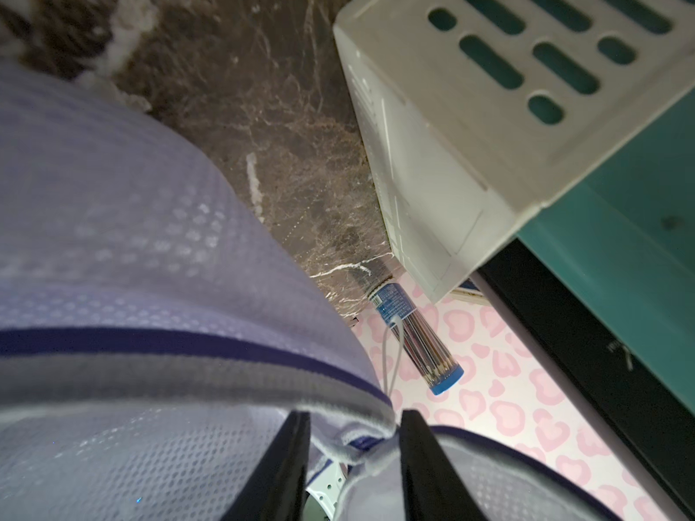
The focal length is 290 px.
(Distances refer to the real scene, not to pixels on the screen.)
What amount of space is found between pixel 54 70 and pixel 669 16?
159 mm

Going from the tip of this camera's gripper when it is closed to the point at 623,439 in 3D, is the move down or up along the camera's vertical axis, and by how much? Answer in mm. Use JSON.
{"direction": "down", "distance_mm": 29}

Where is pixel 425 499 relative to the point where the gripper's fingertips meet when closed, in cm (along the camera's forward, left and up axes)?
(-3.3, -1.4, 0.2)

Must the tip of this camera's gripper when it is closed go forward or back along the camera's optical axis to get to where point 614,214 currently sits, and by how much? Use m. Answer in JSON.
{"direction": "back", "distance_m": 0.021}

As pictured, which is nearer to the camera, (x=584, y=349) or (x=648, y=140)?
(x=648, y=140)

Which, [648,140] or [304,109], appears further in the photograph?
[304,109]

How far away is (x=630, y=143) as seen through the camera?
0.251 feet

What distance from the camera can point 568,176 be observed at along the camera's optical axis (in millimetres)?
75

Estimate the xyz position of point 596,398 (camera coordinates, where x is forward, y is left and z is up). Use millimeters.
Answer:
(140, -122, -64)

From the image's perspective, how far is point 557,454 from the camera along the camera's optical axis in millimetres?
595

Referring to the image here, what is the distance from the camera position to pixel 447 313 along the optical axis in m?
0.70

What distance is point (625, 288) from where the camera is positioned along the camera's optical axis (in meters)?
0.07

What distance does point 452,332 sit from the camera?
69.0 centimetres

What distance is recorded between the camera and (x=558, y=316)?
0.487 feet

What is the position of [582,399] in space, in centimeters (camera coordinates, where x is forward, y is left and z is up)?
(14.3, -11.8, -6.5)

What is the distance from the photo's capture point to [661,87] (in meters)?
0.07

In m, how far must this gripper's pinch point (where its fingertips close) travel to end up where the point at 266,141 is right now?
0.11

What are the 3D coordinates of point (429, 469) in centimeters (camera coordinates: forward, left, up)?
(6.7, -1.9, -4.5)

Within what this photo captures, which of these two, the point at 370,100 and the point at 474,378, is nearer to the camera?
the point at 370,100

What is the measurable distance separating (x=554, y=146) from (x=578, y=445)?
0.76m

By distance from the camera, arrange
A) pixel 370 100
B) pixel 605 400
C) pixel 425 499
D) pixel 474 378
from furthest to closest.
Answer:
pixel 474 378, pixel 605 400, pixel 370 100, pixel 425 499

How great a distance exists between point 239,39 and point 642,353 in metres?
0.14

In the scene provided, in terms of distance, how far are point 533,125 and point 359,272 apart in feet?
1.02

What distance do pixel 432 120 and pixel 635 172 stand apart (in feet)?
0.18

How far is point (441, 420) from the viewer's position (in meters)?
0.70

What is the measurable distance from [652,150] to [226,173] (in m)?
0.14

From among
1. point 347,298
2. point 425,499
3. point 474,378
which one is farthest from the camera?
point 474,378
